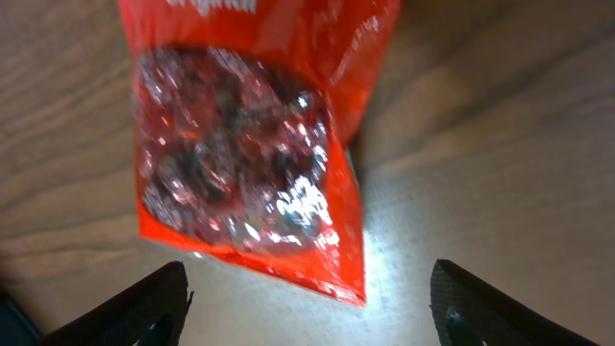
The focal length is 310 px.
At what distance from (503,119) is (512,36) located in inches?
1.18

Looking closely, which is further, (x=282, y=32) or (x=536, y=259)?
(x=536, y=259)

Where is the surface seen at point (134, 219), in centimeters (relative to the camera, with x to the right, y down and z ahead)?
(-9.4, 2.7, 17.1)

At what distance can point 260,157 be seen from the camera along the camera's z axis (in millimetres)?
107

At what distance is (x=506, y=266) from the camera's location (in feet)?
0.470

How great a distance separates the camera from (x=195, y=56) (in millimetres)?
98

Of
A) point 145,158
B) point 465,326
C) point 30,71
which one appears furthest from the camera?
point 30,71

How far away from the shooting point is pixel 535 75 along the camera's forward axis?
11.2 centimetres

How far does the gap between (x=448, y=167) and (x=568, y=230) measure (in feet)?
0.193

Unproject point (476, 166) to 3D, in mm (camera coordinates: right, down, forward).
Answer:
(71, -2, 128)

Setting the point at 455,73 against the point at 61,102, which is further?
the point at 61,102

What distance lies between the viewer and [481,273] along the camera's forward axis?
14.7 cm

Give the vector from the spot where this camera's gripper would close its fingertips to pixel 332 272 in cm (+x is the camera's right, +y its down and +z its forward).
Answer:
(1.1, 0.5, 2.7)

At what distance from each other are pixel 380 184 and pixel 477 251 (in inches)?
2.20

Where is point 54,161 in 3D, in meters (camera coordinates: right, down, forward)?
(-0.134, -0.005, 0.165)

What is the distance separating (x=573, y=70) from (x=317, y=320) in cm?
16.4

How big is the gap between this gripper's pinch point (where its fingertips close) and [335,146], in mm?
45

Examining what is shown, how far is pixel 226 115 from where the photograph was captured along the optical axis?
0.342 feet

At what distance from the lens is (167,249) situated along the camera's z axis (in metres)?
0.176

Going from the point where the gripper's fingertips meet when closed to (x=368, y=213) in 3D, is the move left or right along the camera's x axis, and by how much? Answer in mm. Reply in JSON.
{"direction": "right", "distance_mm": 30}

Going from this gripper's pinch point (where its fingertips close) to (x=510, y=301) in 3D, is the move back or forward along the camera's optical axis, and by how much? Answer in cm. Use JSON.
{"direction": "back", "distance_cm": 2.8}

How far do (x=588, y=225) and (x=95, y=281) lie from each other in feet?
0.872

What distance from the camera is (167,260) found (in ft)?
0.588

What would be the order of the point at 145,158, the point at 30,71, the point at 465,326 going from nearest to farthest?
1. the point at 465,326
2. the point at 145,158
3. the point at 30,71

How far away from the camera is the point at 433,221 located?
0.141 m

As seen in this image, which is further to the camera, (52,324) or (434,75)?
(52,324)

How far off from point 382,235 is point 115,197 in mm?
142
